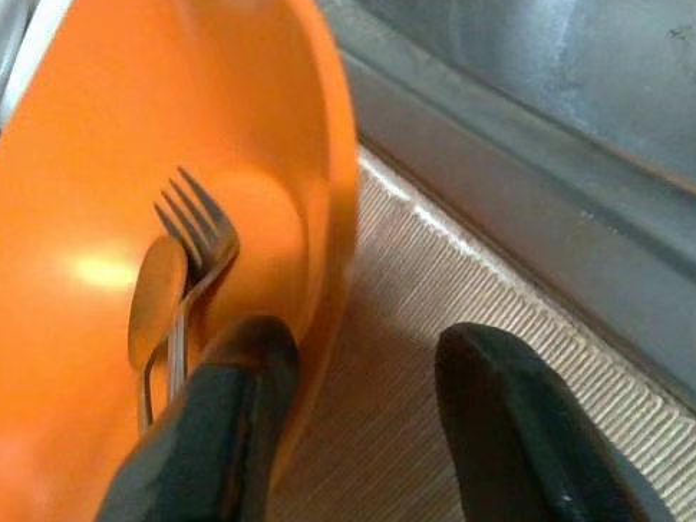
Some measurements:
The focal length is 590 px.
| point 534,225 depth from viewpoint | 5.3in |
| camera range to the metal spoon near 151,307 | 7.0in |
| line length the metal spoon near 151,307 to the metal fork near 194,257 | 0.8in |
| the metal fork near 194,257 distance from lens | 6.9in |
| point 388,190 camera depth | 6.4in |
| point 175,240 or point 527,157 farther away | Point 175,240 |
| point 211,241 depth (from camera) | 6.7in |
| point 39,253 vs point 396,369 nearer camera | Point 396,369 |
